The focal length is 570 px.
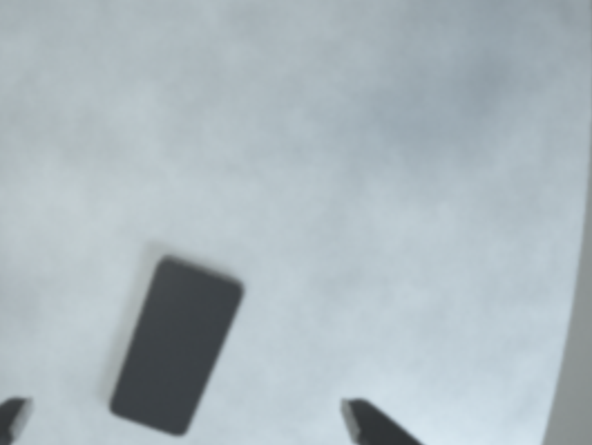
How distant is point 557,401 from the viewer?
1551 millimetres

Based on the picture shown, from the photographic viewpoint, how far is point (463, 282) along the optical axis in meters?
0.47

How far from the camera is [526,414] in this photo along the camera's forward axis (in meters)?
0.50

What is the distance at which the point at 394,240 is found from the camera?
45.1 cm

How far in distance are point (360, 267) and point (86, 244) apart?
8.52 inches

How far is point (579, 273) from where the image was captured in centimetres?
147.5

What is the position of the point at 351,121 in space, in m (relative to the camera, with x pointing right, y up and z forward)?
(0.043, 0.076, 0.429)

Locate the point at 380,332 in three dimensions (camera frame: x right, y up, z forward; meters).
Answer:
(0.071, -0.089, 0.465)

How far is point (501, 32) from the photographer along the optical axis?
16.85 inches

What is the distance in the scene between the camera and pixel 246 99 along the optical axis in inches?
16.41

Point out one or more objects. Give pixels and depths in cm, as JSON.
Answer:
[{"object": "phone", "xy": [175, 345], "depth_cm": 43.9}]

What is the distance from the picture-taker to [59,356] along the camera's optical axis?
438 mm
